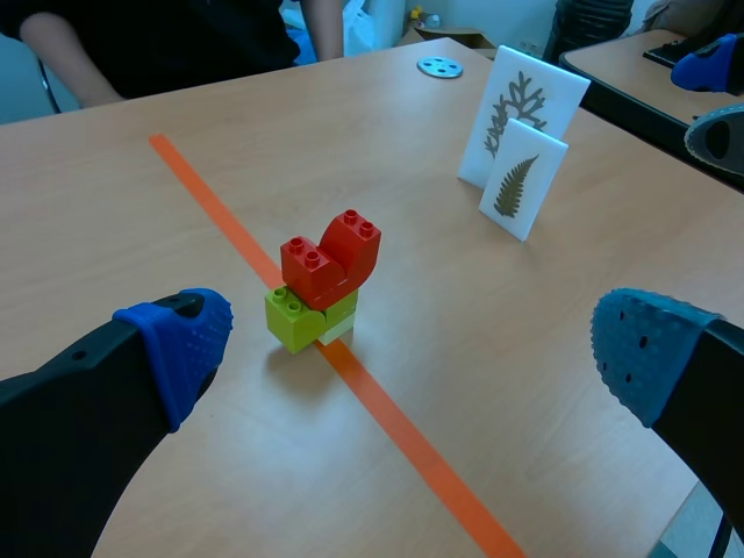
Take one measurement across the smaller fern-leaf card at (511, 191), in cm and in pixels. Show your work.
Physical size ≈ 5.8 cm
Edge pixels: (503, 214), (523, 160)
Size in the image = √((523 - 503)² + (214 - 160)²) = 58 px
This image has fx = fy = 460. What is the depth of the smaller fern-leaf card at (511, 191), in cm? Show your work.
Depth = focal length · physical size / size in the image = 460 · 5.8 / 58 = 46.0 cm
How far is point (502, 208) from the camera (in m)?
0.476
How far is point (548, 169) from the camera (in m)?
0.424
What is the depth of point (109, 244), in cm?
39.9
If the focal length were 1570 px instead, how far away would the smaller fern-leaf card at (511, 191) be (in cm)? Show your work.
Depth = focal length · physical size / size in the image = 1570 · 5.8 / 58 = 157.0 cm
